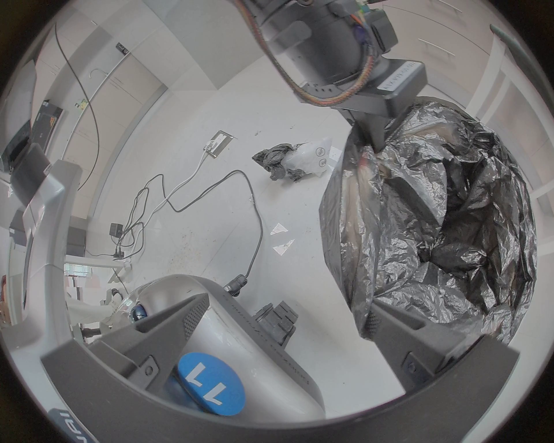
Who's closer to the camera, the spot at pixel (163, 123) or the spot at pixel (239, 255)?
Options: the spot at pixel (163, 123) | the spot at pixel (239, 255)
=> the spot at pixel (239, 255)
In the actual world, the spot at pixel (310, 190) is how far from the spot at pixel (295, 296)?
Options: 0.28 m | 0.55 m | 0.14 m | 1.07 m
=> 0.28 m
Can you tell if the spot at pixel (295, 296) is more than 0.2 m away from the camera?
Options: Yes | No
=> Yes
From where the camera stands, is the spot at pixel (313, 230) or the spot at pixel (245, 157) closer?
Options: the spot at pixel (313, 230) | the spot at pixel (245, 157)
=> the spot at pixel (313, 230)
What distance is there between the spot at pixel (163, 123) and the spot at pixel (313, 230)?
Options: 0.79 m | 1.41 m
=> 1.41 m
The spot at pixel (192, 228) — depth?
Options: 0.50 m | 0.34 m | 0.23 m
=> 0.50 m
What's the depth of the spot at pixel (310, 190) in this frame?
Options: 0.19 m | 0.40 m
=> 0.40 m
